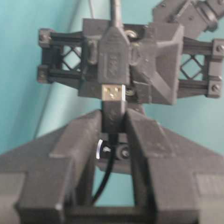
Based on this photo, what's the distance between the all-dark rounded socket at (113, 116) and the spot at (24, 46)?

34.2 centimetres.

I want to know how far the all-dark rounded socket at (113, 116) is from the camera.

15.9 centimetres.

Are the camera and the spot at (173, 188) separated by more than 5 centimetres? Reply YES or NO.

YES.

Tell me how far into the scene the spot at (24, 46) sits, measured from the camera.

45.9 centimetres.

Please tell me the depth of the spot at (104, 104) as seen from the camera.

15.9 centimetres.

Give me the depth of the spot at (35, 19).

46.6 centimetres.

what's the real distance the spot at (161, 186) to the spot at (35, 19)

44.5 centimetres.

